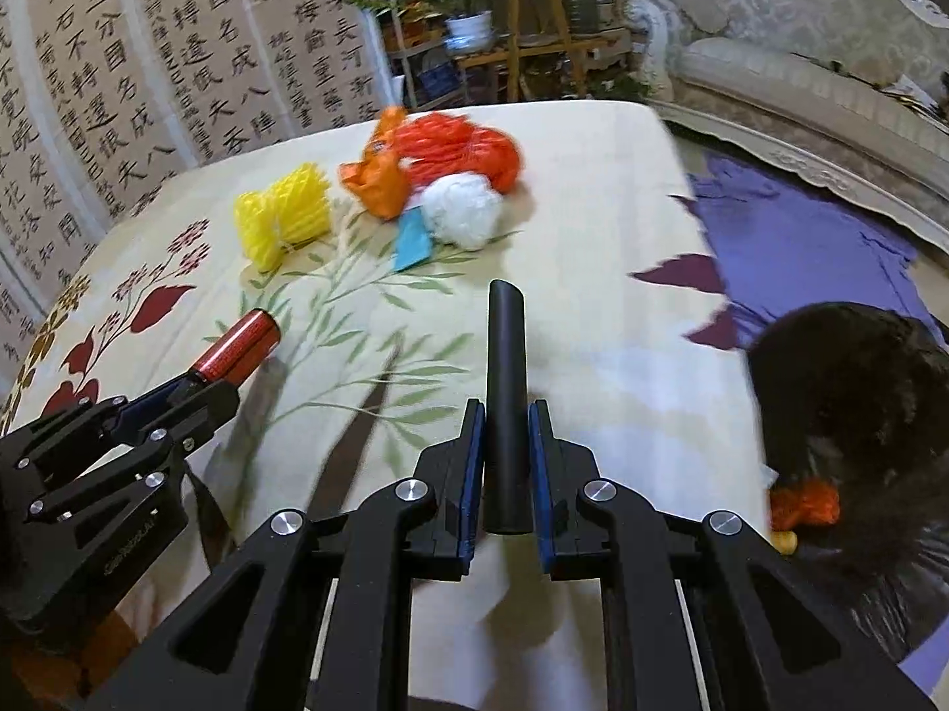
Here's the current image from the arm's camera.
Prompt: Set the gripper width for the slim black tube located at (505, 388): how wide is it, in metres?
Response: From the image, the width of the slim black tube located at (505, 388) is estimated at 0.013 m.

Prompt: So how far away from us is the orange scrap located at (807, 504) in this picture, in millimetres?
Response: From the lens, the orange scrap located at (807, 504) is about 273 mm away.

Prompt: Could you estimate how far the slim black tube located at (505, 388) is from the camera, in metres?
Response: The slim black tube located at (505, 388) appears at a camera distance of 0.126 m.

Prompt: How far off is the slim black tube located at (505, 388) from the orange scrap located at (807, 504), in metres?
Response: The direct distance between the orange scrap located at (807, 504) and the slim black tube located at (505, 388) works out to 0.354 m.

